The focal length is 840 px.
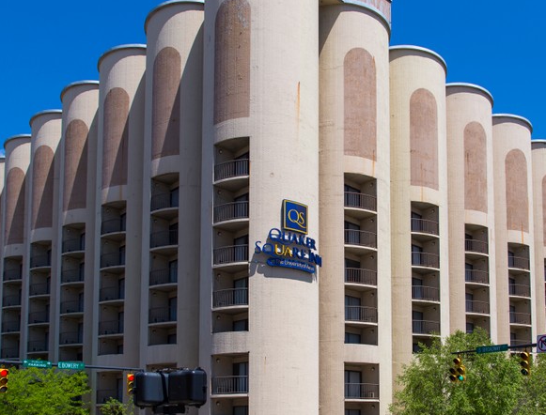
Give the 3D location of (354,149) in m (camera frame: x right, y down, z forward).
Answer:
(5.67, -4.00, 58.07)

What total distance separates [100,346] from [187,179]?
15.0 m

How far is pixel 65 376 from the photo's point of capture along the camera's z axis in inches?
2482

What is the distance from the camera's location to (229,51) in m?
53.1

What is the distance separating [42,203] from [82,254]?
8.69 metres

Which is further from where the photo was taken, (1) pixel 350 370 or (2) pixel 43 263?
(2) pixel 43 263

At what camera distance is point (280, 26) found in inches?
2098

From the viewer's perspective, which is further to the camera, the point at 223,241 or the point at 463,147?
the point at 463,147

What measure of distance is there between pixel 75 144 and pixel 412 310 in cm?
3077

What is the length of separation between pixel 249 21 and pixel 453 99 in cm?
2483

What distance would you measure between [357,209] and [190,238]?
1158 centimetres

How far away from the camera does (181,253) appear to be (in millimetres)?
55825

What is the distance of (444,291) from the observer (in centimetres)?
6378

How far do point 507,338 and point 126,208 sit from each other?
1351 inches

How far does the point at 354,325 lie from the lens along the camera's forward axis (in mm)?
56540

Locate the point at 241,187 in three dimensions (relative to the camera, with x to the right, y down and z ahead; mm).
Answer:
(-2026, -1281, 53223)

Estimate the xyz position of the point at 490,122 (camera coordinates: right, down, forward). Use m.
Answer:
(18.79, -7.36, 72.39)

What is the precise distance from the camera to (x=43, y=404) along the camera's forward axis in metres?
58.5

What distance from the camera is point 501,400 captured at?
54.0 m

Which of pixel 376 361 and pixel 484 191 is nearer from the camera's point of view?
pixel 376 361

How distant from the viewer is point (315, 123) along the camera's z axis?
54953mm
